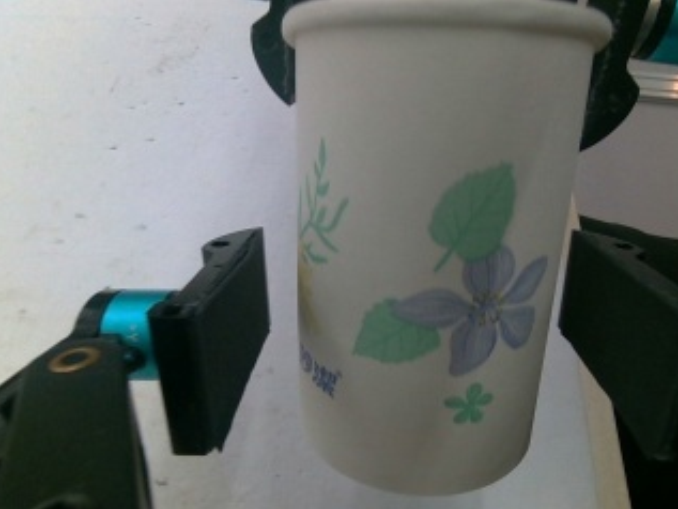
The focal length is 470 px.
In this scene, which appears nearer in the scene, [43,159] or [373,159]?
[373,159]

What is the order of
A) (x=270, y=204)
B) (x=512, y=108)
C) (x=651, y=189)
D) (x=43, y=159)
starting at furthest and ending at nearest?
(x=651, y=189)
(x=43, y=159)
(x=270, y=204)
(x=512, y=108)

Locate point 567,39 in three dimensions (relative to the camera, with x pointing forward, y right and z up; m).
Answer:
(0.066, 0.034, 0.032)

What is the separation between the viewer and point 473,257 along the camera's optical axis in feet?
0.233

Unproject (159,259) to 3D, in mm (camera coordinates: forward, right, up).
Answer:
(215, -80, -2)

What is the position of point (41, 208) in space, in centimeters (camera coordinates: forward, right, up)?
(23.5, -14.4, 2.2)

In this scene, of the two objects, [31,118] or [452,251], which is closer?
[452,251]

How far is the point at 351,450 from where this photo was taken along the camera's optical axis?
84 millimetres

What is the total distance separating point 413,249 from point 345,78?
0.093ft

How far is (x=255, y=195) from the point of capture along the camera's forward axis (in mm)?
228

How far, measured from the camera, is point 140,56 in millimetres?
285

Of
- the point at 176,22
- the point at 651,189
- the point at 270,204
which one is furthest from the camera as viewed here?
the point at 651,189

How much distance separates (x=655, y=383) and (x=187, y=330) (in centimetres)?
7.3

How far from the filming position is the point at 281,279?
8.07 inches

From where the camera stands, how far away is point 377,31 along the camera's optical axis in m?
0.066

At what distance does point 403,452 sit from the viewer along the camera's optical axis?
81mm

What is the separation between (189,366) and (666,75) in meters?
1.275

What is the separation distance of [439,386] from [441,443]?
0.012 m

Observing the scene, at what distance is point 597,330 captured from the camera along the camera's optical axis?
0.284 ft

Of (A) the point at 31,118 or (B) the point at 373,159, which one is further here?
(A) the point at 31,118

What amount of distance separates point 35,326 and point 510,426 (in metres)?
0.201

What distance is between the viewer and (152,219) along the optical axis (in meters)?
0.226

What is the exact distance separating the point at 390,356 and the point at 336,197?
1.08 inches
